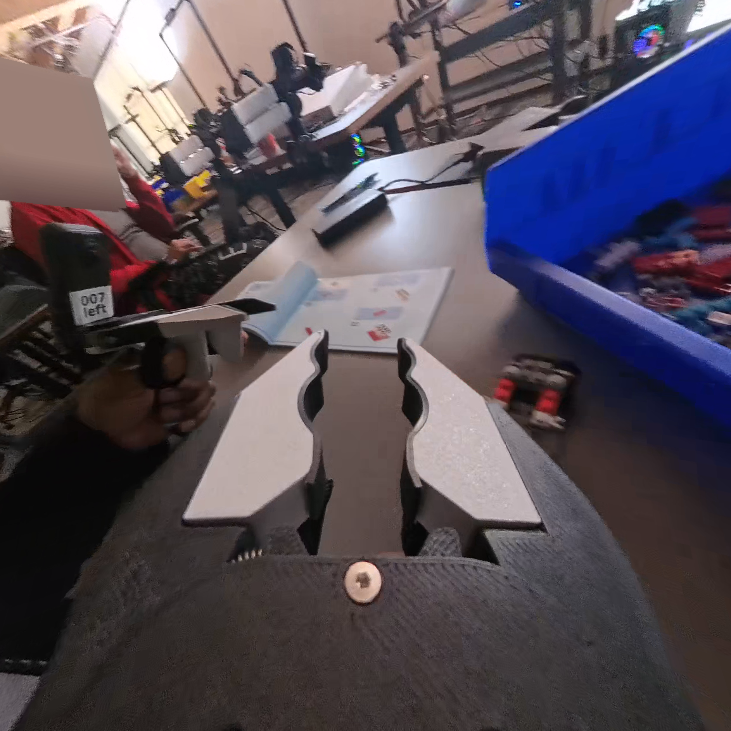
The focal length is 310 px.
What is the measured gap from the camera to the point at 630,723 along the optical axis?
0.126 ft

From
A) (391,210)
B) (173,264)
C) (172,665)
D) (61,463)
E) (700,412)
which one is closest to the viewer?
(172,665)

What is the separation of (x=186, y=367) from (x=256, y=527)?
239mm

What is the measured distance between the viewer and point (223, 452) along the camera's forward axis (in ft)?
0.251

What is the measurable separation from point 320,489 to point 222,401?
314 mm

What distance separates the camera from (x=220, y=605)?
0.047m

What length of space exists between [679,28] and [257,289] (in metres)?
2.740

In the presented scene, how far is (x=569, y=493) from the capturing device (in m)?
0.070

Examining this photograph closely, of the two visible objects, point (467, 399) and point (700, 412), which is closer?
point (467, 399)

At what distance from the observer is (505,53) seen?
2.660m

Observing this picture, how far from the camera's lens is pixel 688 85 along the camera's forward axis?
22.3cm

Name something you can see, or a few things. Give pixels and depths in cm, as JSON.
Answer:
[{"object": "half-built lego model", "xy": [533, 392], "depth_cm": 19.3}, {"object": "blue bin", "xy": [596, 313], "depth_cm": 17.8}, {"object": "table", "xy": [455, 245], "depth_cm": 36.7}]

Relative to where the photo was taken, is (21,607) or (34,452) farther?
(34,452)

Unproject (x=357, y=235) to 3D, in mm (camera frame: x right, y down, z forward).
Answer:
(-14, -208, 497)

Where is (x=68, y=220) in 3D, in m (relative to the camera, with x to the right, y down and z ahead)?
(-1.000, -0.490, 1.045)

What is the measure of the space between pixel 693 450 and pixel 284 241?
62.9 centimetres

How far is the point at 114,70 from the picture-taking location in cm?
470.1

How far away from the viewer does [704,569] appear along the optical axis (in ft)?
0.435
